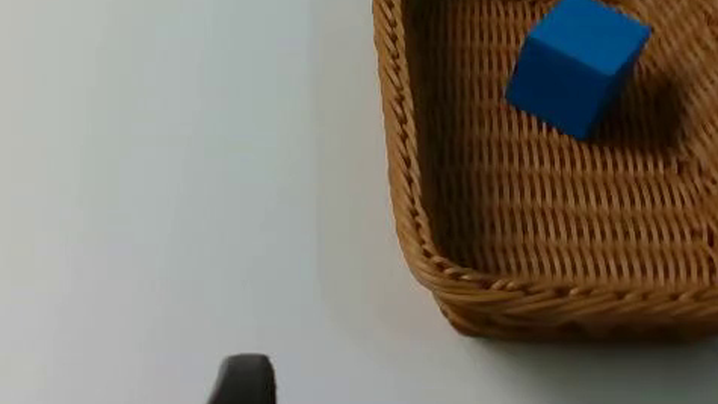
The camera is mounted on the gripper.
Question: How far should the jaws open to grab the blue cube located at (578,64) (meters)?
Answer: ~0.053 m

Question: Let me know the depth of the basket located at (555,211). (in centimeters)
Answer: ~48.7 cm

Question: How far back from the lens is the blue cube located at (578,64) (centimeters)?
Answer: ~48.7 cm

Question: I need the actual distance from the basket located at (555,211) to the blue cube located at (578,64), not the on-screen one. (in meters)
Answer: ~0.078 m

